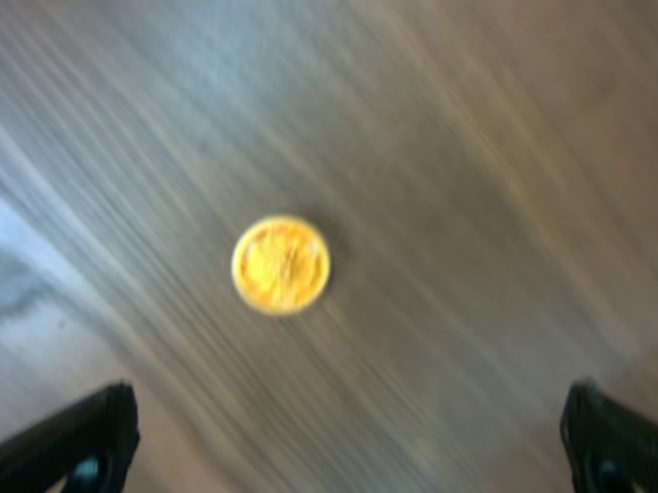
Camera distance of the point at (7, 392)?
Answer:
10.3 in
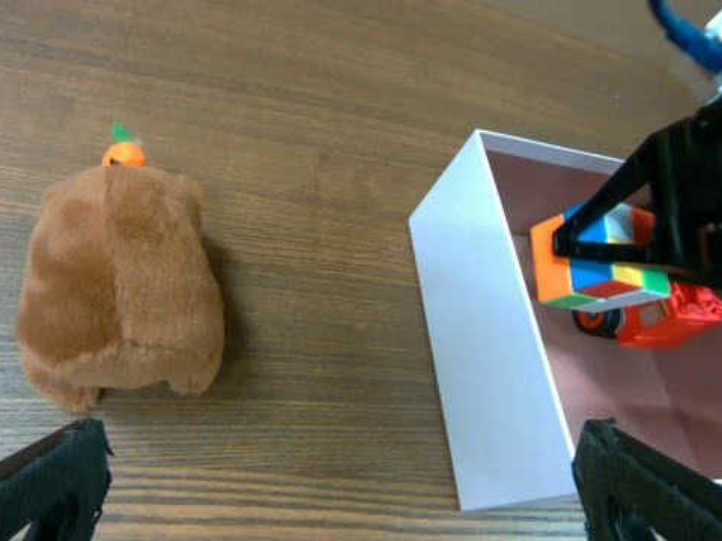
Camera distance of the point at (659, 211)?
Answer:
8.5 in
